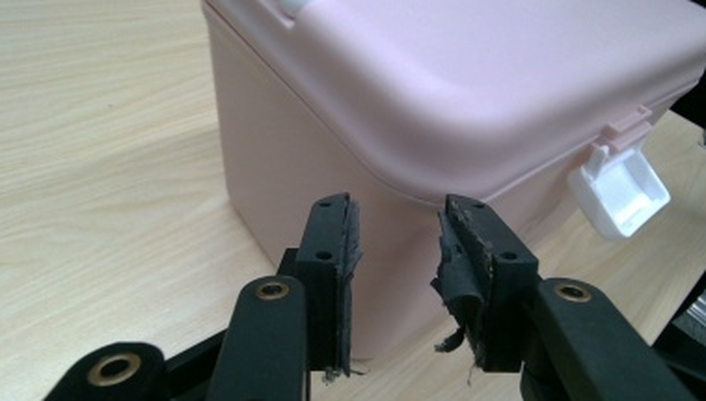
The estimated depth of the point at (239, 58) from the camera is 162 mm.
The additional distance from the camera to the point at (131, 323), beyond the point at (502, 13), is 79 mm.
In this image, the depth of the point at (97, 215) is roughly 240 mm.
The z-distance from the camera to the point at (8, 47) is 337 mm.
The camera is separated from the point at (673, 239) by 309 mm.
Taking depth into account, the point at (131, 323) and the point at (97, 215) are 77 mm apart.
